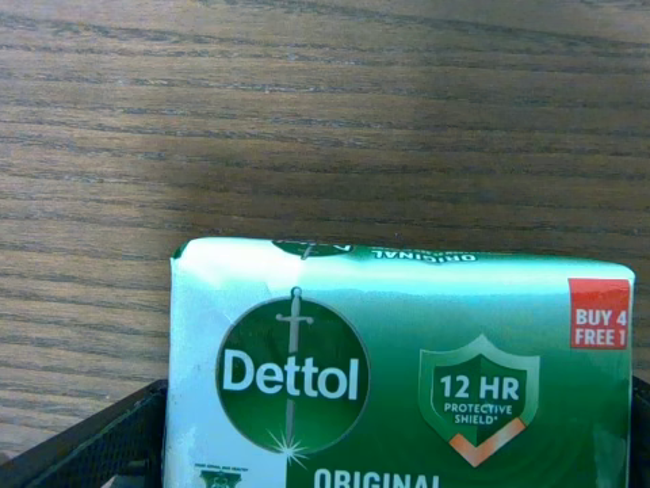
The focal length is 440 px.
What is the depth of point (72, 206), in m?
0.11
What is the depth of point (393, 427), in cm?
7.7
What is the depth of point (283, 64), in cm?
10.7
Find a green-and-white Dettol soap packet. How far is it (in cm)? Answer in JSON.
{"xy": [386, 368], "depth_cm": 7.7}
